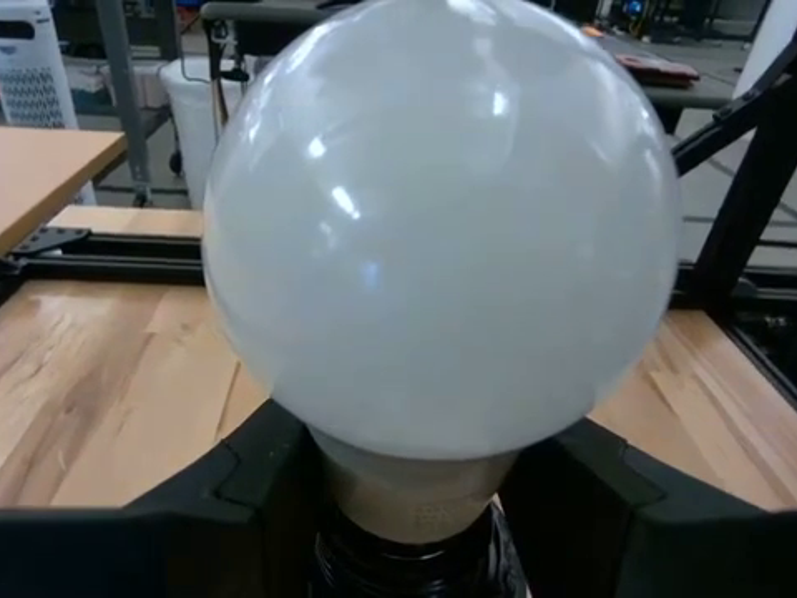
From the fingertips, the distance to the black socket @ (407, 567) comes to 3 centimetres.
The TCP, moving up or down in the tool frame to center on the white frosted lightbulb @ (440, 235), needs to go 4 centimetres up.
